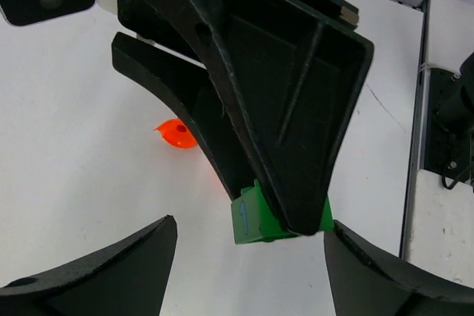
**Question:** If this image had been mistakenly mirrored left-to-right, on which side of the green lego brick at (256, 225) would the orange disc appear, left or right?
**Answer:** Right.

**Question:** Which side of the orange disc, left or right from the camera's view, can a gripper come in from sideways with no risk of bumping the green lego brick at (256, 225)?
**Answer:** Left.

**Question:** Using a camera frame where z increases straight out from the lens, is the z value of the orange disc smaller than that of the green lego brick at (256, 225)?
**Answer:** No.

